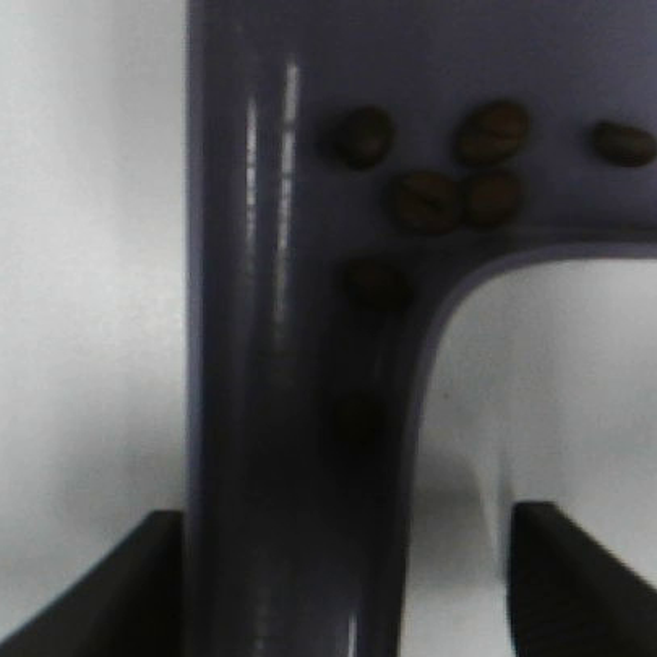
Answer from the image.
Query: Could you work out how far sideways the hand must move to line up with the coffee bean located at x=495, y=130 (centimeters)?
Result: About 2.2 cm right, I think.
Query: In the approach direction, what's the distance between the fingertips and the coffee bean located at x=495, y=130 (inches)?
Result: 0.7 in ahead.
